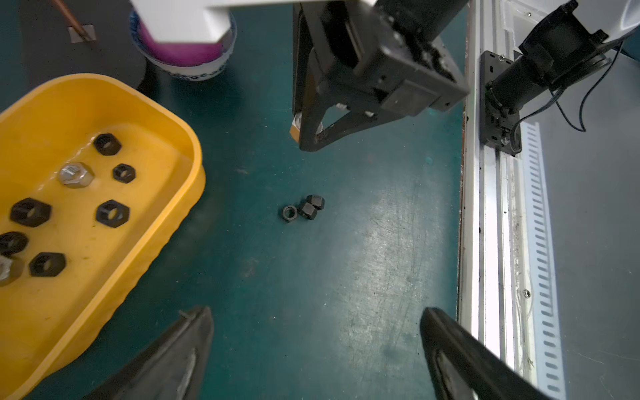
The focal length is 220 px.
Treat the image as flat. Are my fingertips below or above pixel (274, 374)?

Above.

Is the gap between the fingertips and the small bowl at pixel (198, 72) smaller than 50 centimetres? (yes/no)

Yes.

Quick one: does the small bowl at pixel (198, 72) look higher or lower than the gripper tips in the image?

Higher.

